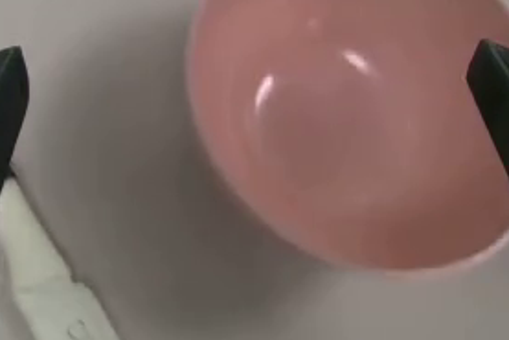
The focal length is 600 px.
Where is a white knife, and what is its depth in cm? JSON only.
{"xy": [54, 317], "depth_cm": 23.0}
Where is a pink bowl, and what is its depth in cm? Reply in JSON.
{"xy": [359, 94], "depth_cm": 29.6}
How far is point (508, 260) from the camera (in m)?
0.28
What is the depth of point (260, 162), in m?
0.27
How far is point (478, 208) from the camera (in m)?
0.24
